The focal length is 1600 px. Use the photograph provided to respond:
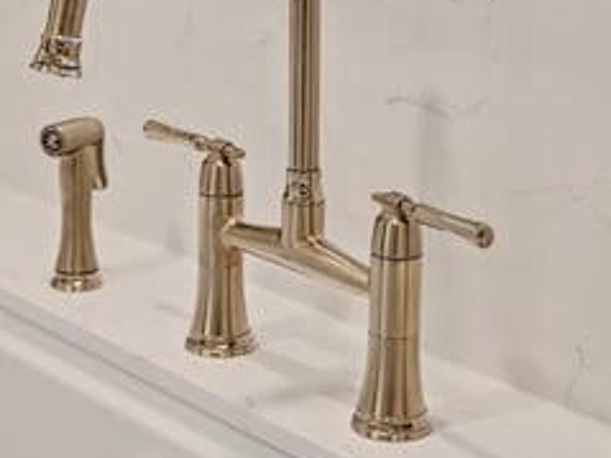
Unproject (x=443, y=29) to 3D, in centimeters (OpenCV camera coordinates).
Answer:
(10, -15, 118)

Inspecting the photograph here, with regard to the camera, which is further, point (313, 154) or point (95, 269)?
point (95, 269)

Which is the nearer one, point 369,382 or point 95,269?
point 369,382

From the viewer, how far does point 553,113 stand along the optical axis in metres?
1.11

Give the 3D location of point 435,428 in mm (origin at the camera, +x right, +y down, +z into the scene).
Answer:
(90, 138, 1121)

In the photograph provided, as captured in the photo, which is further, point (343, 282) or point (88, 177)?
point (88, 177)

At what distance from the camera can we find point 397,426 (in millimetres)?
1100

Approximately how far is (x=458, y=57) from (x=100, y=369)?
0.39 meters

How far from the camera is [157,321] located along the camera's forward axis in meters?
1.32

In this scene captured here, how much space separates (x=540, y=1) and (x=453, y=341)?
0.92ft

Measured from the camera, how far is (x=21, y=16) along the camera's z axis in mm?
1632

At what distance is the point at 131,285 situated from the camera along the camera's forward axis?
4.59ft

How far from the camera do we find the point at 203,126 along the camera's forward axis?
142cm

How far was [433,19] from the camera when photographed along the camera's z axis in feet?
3.88

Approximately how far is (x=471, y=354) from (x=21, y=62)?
0.66 meters

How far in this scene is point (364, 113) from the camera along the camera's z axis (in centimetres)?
125

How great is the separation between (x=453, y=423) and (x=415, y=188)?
0.19m

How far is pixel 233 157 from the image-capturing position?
48.7 inches

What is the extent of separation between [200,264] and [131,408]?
0.12m

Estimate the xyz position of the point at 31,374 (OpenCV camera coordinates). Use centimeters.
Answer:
(-23, 12, 134)

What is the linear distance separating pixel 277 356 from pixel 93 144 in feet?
0.84
